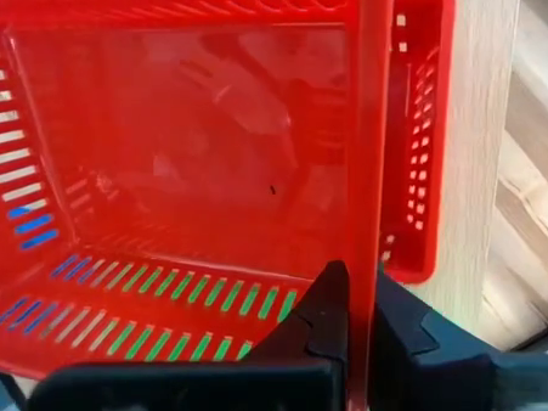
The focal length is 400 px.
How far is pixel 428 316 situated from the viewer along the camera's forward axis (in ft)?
0.23

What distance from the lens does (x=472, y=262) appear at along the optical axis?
201mm

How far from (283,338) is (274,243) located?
152mm

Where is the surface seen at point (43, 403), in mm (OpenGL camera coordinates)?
(-21, -18, -37)

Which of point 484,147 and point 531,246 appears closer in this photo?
point 484,147

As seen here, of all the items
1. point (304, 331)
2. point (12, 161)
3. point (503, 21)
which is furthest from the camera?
point (12, 161)

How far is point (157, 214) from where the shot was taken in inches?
9.24

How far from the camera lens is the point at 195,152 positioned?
0.702ft

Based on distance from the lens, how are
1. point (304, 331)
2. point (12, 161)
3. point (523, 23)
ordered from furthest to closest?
1. point (523, 23)
2. point (12, 161)
3. point (304, 331)

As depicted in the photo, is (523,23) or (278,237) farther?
(523,23)

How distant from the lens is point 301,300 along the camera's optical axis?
8.0cm

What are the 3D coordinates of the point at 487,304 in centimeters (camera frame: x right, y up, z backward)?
(18.9, -8.8, -32.9)

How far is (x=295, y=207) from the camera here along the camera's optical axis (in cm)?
20.5

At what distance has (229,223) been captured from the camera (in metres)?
0.22

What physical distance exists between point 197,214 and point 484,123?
16.1 cm

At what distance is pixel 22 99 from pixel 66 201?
6.1cm

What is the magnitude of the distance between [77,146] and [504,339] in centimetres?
36.2

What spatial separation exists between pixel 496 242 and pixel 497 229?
12 mm

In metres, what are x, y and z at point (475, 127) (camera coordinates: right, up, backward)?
(0.104, 0.040, -0.193)

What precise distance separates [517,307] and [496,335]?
0.03m

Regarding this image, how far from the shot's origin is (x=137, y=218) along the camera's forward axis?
0.24 metres

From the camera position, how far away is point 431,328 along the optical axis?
65 millimetres

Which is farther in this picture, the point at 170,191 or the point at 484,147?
the point at 170,191
